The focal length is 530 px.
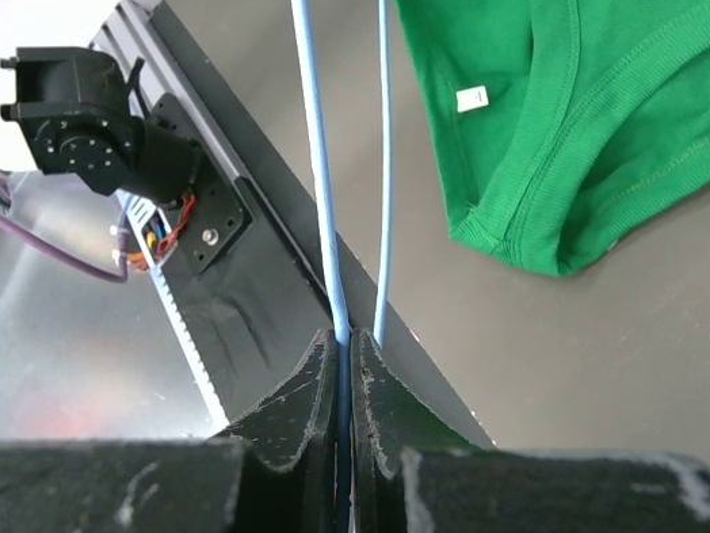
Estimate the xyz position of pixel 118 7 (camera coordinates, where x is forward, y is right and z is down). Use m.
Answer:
(0.646, -0.289, -0.317)

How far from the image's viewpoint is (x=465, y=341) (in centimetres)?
31.1

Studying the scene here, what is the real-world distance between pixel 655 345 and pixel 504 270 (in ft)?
0.283

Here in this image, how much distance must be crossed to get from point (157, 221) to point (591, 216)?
15.12 inches

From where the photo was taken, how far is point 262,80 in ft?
1.523

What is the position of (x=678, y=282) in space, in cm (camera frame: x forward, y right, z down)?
(25.5, 15.8, 0.8)

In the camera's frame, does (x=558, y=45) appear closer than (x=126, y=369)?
Yes

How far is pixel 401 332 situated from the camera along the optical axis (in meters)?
0.339

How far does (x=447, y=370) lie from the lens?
12.34 inches

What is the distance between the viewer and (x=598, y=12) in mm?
258

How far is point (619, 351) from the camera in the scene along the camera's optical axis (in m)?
0.263

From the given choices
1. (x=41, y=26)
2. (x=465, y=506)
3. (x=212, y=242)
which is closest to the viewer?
(x=465, y=506)

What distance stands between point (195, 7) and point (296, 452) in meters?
0.586

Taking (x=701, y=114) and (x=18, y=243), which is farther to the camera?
(x=18, y=243)

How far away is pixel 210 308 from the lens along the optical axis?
16.97 inches

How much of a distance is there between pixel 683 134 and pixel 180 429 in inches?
15.49

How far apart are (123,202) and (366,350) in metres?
0.487

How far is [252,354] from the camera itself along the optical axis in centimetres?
39.6

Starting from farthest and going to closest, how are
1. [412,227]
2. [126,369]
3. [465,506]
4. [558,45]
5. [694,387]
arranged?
1. [126,369]
2. [412,227]
3. [558,45]
4. [694,387]
5. [465,506]

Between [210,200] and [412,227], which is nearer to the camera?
[412,227]

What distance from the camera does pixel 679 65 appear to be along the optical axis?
9.69 inches

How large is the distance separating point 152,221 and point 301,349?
22.9cm

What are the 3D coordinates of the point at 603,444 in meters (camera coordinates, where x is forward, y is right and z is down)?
(0.259, 0.123, 0.088)
